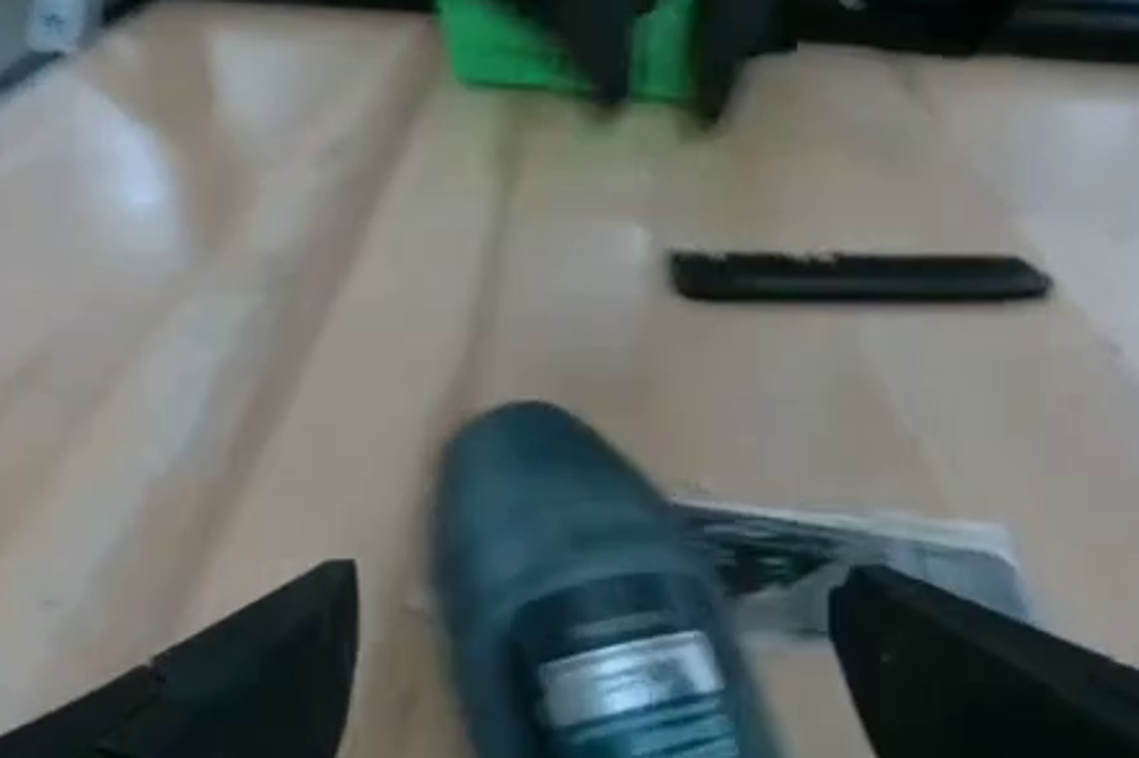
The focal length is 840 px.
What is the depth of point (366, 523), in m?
0.187
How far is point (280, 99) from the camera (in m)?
0.377
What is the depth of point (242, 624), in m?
0.084
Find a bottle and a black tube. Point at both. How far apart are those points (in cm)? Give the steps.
Bottle: at (599, 653), depth ≈ 11.0 cm
Black tube: at (858, 278), depth ≈ 27.0 cm
Gap across the image ≈ 12.9 cm
Depth gap = 27.0 - 11.0 = 16.0 cm
Distance = √(gap across the image² + depth gap²) = √(12.9² + 16.0²) = 20.6 cm
